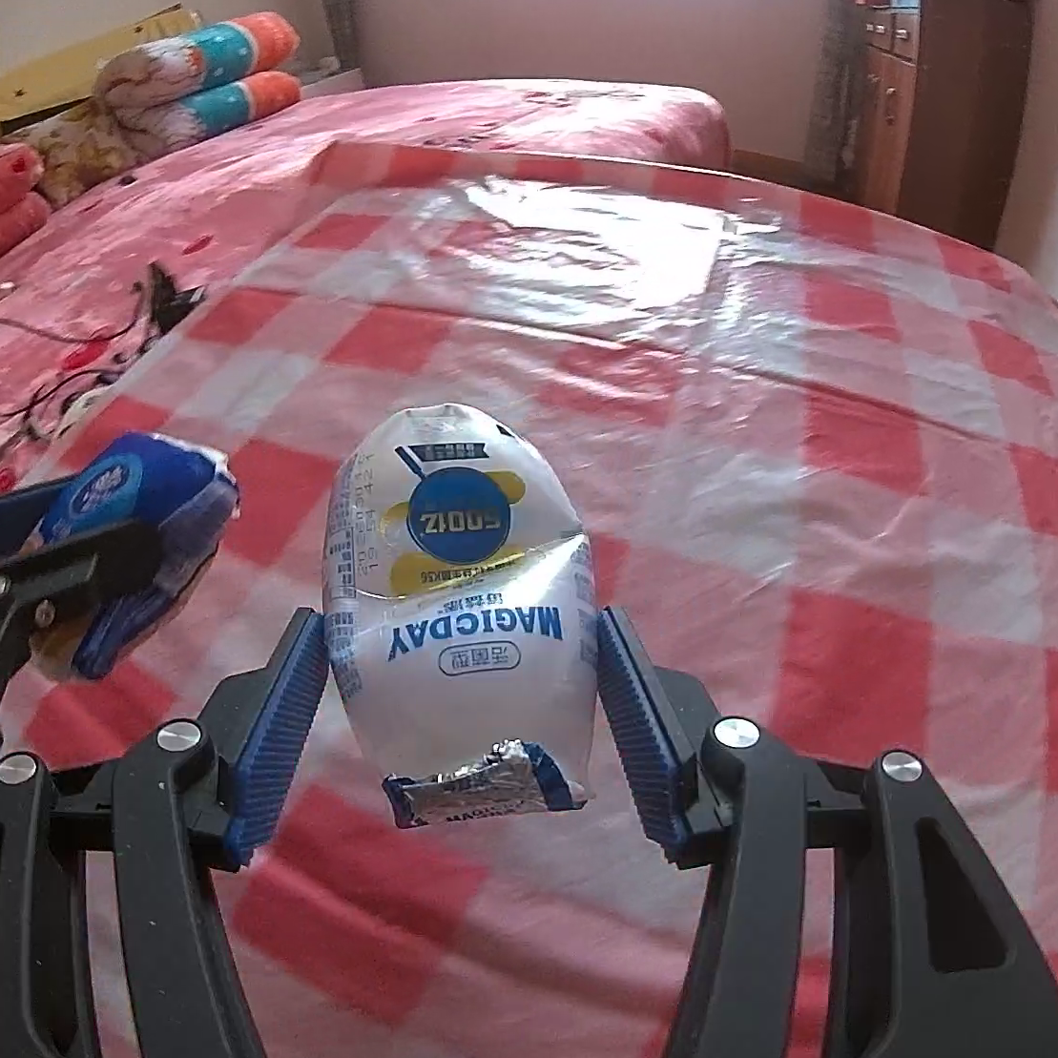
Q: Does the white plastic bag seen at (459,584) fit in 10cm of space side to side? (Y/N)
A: Y
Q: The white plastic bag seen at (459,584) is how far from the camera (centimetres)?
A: Looks like 11.7cm.
